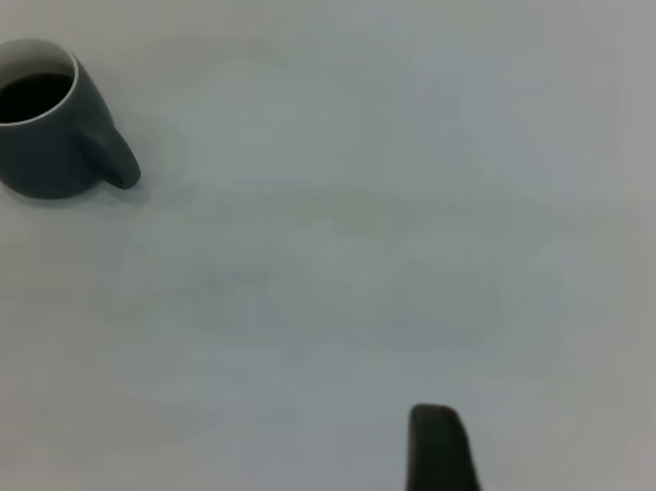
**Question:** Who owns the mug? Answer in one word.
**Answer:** Unknown

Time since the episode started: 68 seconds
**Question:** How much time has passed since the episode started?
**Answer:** 68 seconds

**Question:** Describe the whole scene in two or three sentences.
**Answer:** The view looks down at a smooth, pale grey surface that is mostly bare. A dark mug with a light interior is at the upper left, partly cut off by the edge of the photo. A dark finger, likely part of the gripper, pokes in from the bottom.

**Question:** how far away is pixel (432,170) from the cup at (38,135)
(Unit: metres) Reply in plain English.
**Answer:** The distance separating the cup at (38,135) and pixel (432,170) is roughly 0.289 metres.

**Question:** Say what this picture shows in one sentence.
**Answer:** A dark grey mug with a dark inside bottom sits on a pale, mostly empty surface, with a dark gripper finger showing at the bottom edge.

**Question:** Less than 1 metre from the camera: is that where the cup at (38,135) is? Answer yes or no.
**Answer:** Yes.

